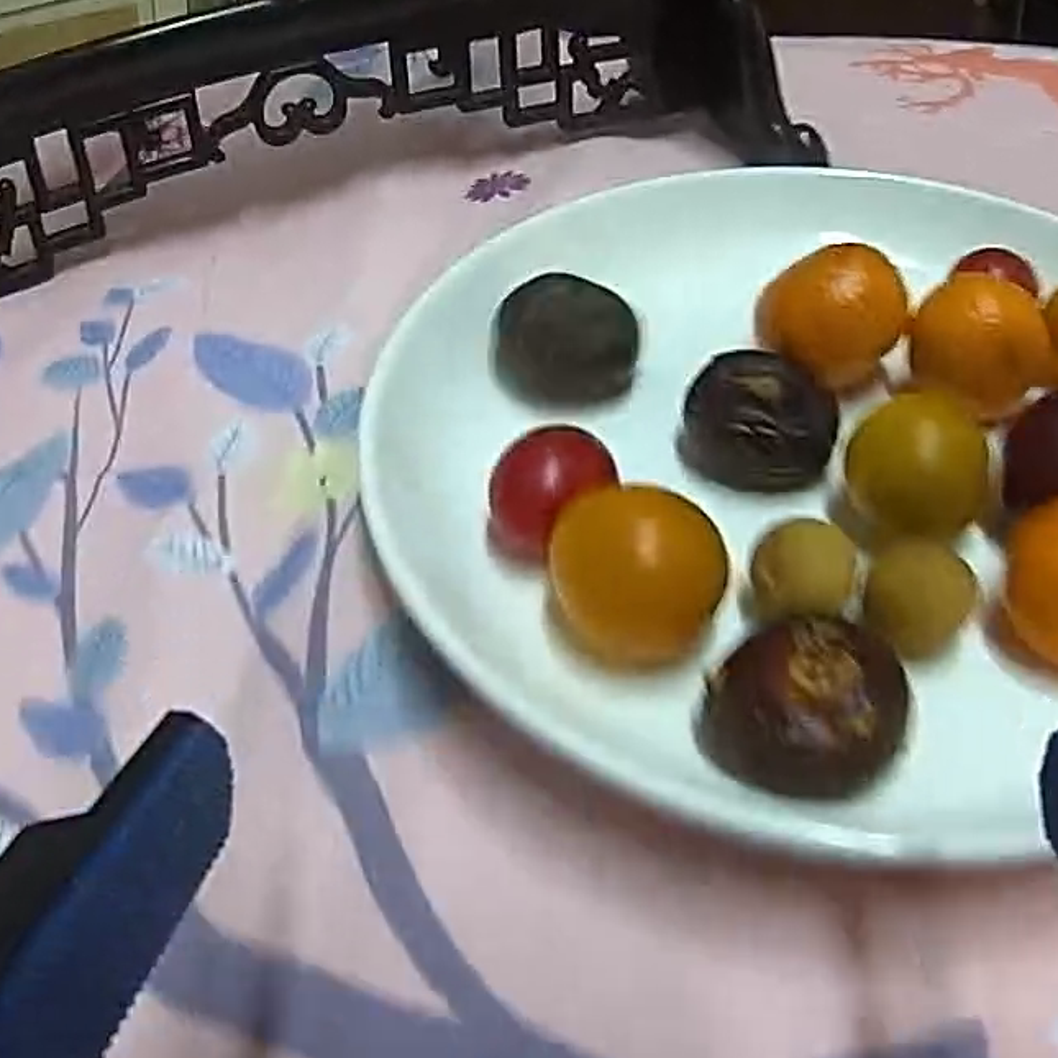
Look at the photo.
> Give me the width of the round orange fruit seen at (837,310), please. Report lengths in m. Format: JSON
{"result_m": 0.035}
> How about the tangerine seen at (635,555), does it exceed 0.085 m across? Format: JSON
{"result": false}
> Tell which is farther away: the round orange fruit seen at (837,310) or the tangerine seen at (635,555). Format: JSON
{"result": "round orange fruit"}
